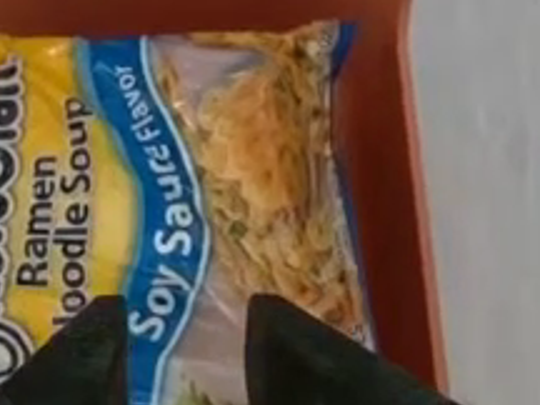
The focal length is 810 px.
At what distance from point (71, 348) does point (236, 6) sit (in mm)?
193

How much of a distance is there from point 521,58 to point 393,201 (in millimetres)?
95

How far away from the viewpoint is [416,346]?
0.210 metres

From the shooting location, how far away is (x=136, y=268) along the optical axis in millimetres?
192

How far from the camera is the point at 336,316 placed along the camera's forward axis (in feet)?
0.607

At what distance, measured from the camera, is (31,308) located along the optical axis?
18.7cm

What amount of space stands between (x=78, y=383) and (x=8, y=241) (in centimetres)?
12.9

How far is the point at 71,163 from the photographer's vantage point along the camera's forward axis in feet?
0.671

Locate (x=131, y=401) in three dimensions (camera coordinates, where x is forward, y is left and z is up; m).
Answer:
(0.177, 0.031, -0.044)

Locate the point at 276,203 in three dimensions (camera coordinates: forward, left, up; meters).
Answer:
(0.195, -0.001, 0.000)

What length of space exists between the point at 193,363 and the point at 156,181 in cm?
4.6

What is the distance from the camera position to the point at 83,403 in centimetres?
7.2

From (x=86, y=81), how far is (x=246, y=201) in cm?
5.7

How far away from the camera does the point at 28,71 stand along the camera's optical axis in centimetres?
21.7

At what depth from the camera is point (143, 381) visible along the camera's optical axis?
17.9 centimetres

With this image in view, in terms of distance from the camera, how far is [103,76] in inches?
8.45

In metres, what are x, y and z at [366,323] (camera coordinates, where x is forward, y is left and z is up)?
(0.186, -0.020, -0.027)

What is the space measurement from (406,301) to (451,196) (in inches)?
2.59
